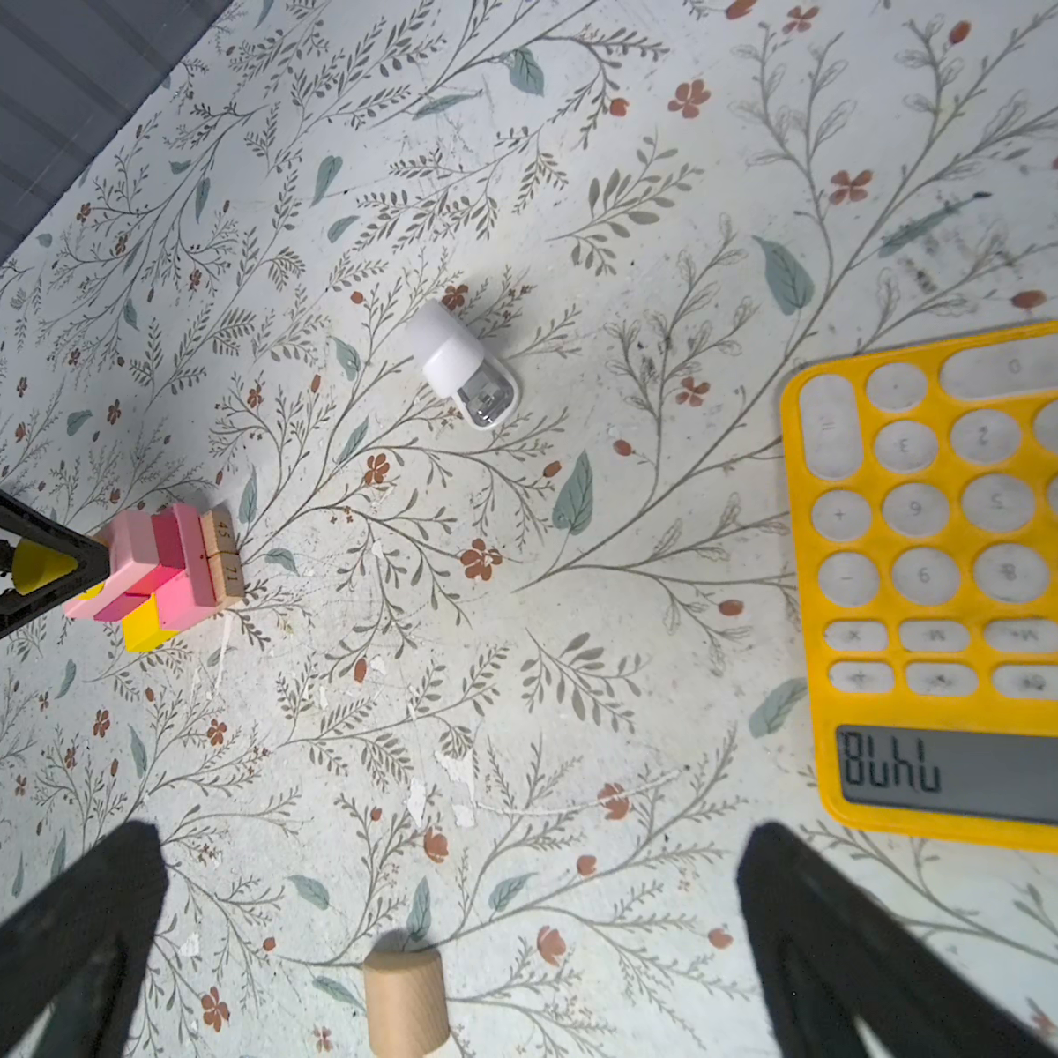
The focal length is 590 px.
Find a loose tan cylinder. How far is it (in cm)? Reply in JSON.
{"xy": [406, 998], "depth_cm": 23.5}
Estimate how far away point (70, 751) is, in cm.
38.6
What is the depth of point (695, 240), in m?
0.245
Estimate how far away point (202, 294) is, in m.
0.401
